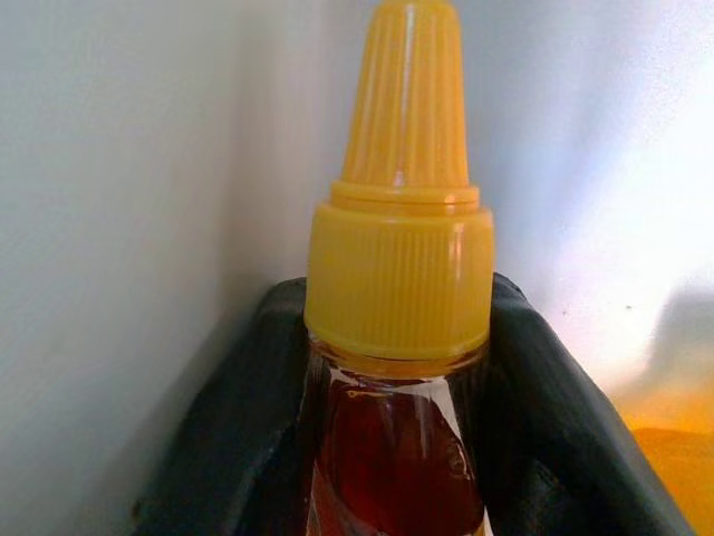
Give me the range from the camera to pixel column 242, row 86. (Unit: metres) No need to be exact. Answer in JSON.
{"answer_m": 0.07}

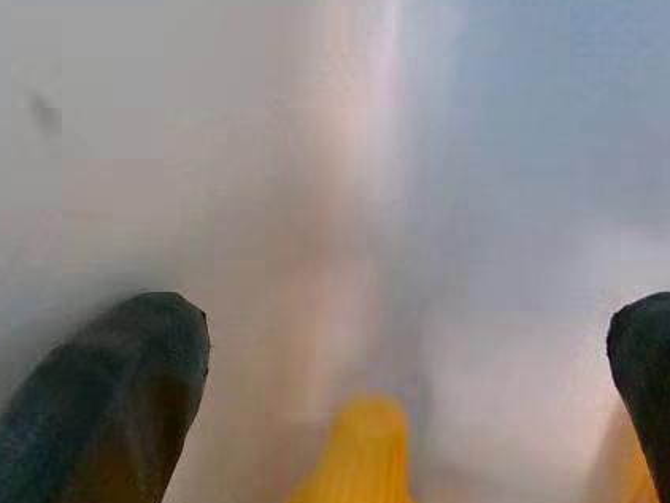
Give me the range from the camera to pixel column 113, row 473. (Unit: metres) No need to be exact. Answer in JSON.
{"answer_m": 0.07}

